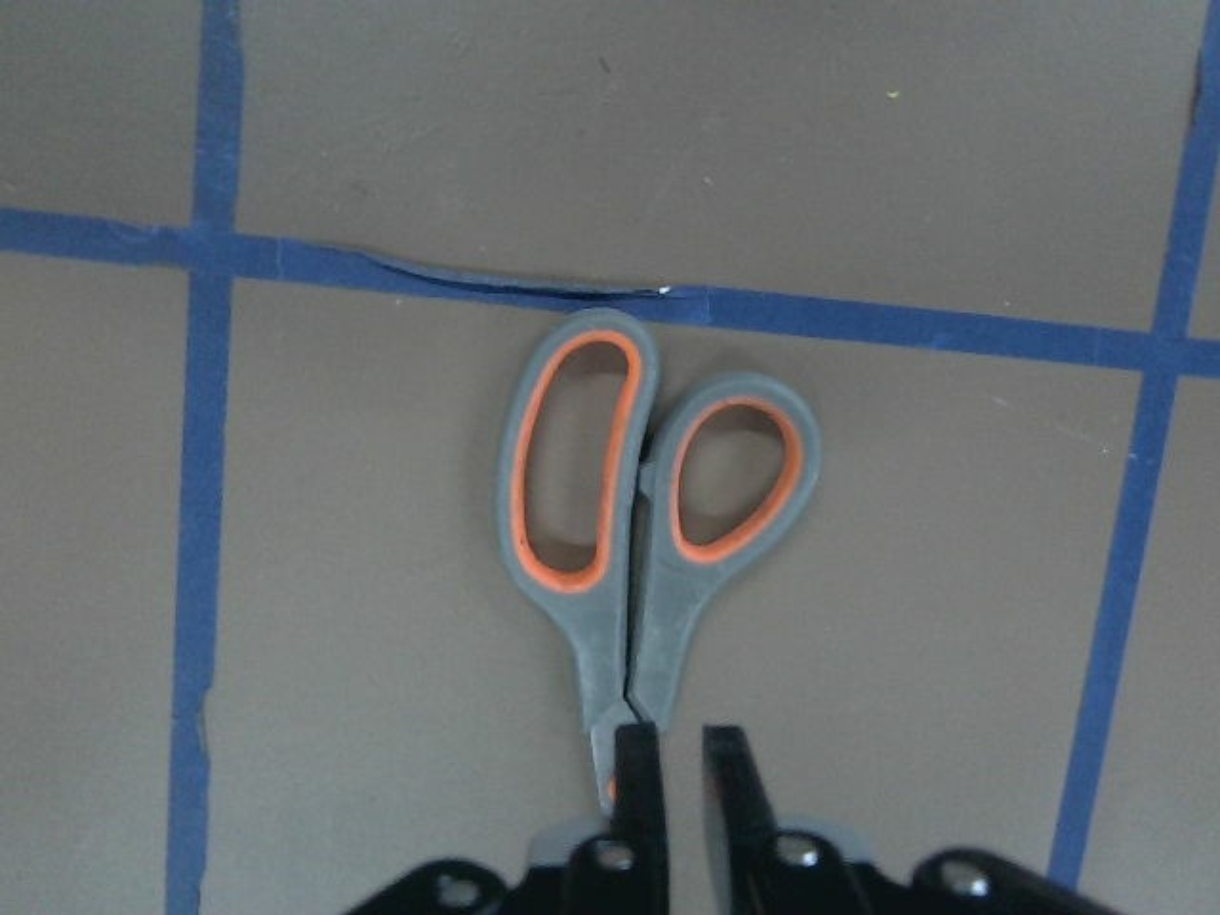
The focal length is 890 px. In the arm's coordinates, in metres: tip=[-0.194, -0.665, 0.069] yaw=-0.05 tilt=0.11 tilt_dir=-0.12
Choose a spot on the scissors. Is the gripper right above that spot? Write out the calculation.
Scissors: at (630, 685)
Spot straight below the gripper: (634, 656)
Offset right in the picture ≈ -0.001 m
Offset up in the picture ≈ -0.008 m
Picture right, in the arm's axes = (cos(yaw), sin(yaw)) = (cos(-0.05), sin(-0.05)) = (0.999, -0.050)
Picture up, in the arm's axes = (-sin(yaw), cos(yaw)) = (0.050, 0.999)
Move = offset right × picture right + offset up × picture up = -0.001 × (0.999, -0.050) + (-0.008) × (0.050, 0.999) = (-0.001, -0.008) m
New position = tip + move = (-0.194, -0.665) + (-0.001, -0.008) = (-0.195, -0.673) m
Distance to move = √((-0.001)² + (-0.008)²) = 0.008 m
Lined up (within 0.02 m)? 0.008 < 0.02, so yes
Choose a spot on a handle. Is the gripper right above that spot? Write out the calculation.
Handle: at (683, 570)
Spot straight below the gripper: (634, 656)
Offset right in the picture ≈ 0.013 m
Offset up in the picture ≈ 0.022 m
Picture right, in the arm's axes = (cos(yaw), sin(yaw)) = (cos(-0.05), sin(-0.05)) = (0.999, -0.050)
Picture up, in the arm's axes = (-sin(yaw), cos(yaw)) = (0.050, 0.999)
Move = offset right × picture right + offset up × picture up = 0.013 × (0.999, -0.050) + 0.022 × (0.050, 0.999) = (0.014, 0.021) m
New position = tip + move = (-0.194, -0.665) + (0.014, 0.021) = (-0.180, -0.644) m
Distance to move = √(0.014² + 0.021²) = 0.025 m
Lined up (within 0.02 m)? 0.025 ≥ 0.02, so no
